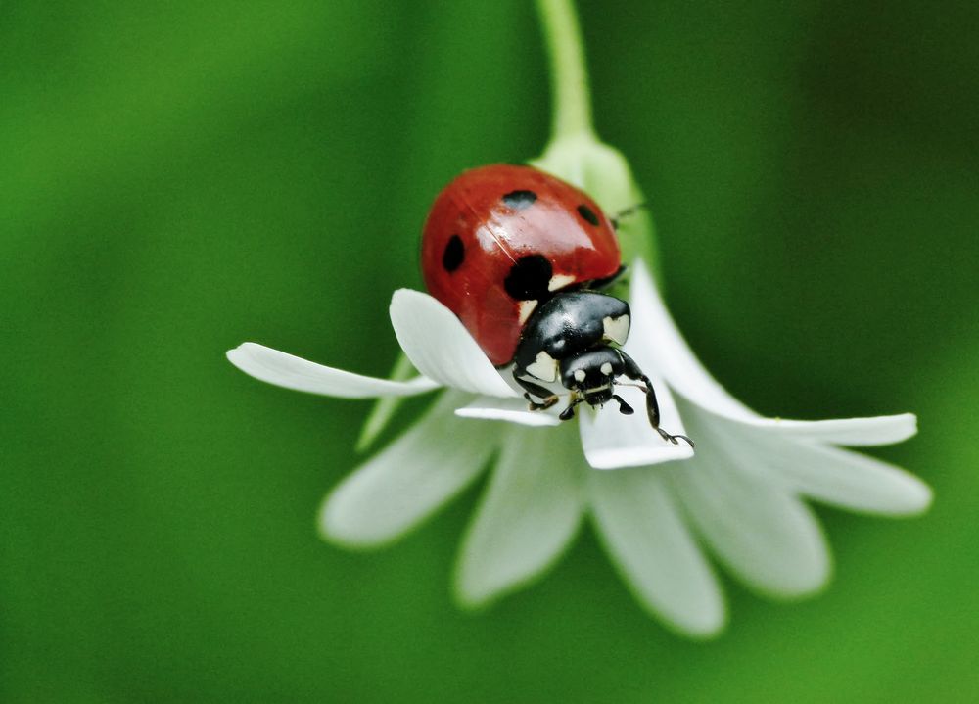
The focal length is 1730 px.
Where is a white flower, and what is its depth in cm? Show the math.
Pixel: (571, 482)
Edge pixels: (228, 354), (918, 511)
Apparent size = √((918 - 228)² + (511 - 354)²) = 708 px
True size ≈ 1.9 cm
Distance from the camera = focal length × true size / apparent size = 1730 × 1.9 / 708 = 4.6 cm
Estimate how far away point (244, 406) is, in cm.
5.0
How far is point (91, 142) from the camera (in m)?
0.047
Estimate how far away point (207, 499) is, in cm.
4.9
